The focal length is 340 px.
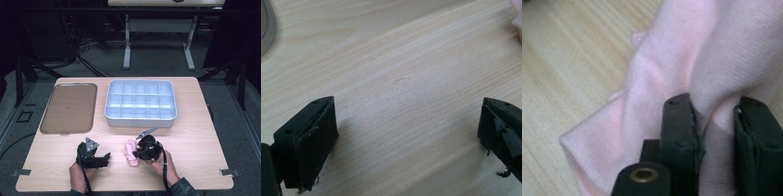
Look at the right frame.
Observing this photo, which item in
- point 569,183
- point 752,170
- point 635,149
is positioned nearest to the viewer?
point 752,170

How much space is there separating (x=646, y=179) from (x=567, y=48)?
10.5 cm

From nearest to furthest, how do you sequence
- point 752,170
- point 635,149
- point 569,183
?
point 752,170 < point 635,149 < point 569,183

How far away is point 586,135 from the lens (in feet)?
0.353

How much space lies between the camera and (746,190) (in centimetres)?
7.4

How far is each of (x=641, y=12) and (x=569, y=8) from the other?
0.037 meters

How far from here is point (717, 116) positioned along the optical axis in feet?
0.291

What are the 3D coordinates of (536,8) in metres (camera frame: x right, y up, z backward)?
(-0.055, 0.043, -0.168)

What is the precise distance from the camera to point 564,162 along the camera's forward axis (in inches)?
5.40

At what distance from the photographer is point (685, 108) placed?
0.289 feet

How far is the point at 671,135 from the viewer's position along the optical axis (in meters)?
0.075

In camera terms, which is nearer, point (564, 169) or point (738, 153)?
point (738, 153)

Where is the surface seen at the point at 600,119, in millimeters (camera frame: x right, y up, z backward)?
(-16, -7, -109)

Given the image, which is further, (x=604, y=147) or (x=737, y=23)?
(x=604, y=147)

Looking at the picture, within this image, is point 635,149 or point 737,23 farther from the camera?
point 635,149

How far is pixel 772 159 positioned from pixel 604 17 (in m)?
0.110

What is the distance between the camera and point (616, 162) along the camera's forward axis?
0.105 meters

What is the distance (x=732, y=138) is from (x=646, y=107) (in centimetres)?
2.9

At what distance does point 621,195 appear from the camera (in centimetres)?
6.0

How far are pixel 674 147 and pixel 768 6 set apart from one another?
39 mm

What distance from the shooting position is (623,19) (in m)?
0.151

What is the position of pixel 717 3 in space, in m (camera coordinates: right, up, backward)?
(0.018, 0.025, -0.089)
